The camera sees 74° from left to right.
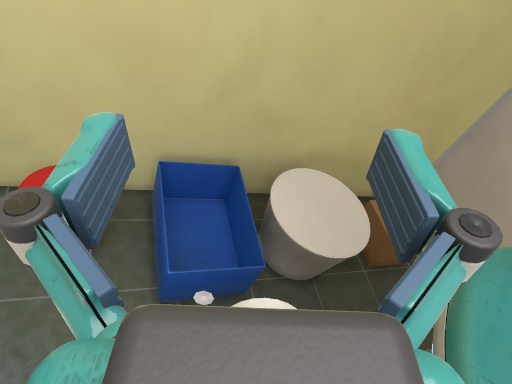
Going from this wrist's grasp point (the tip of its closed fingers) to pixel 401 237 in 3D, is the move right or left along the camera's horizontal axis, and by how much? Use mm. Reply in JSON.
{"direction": "right", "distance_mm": 48}

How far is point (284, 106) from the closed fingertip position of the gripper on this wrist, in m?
1.224

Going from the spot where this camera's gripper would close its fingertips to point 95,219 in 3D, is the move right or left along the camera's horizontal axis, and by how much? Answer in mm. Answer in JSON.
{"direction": "left", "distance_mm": 49}

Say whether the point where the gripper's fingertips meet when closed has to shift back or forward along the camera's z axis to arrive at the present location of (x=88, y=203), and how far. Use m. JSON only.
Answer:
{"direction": "back", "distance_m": 0.033}

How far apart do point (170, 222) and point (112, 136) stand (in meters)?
1.375

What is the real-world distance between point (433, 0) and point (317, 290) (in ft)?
3.804

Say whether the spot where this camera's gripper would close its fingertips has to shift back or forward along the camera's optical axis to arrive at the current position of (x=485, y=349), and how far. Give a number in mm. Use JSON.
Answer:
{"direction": "forward", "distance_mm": 317}

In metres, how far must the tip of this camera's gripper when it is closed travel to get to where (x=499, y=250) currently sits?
0.658

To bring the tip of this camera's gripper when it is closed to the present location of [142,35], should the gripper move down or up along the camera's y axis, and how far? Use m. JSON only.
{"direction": "up", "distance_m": 0.431}

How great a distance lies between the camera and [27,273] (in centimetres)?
114.7

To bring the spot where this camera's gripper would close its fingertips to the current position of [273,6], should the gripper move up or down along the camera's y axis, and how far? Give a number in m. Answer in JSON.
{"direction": "up", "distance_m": 0.525}

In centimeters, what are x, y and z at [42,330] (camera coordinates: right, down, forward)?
(-66.4, 43.1, 106.0)

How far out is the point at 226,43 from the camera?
105.6cm

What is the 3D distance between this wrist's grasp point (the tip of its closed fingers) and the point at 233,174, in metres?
1.363

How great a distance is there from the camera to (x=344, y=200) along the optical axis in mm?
1463

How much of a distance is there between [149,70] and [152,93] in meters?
0.086

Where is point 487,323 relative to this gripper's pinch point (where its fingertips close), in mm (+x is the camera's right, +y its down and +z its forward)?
(328, 204, 346)

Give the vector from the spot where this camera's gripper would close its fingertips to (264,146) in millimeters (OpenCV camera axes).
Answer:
(37, -178, 1332)

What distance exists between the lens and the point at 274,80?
1.207 metres

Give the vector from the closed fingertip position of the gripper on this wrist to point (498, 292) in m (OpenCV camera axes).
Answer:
(0.375, 0.173, 0.391)
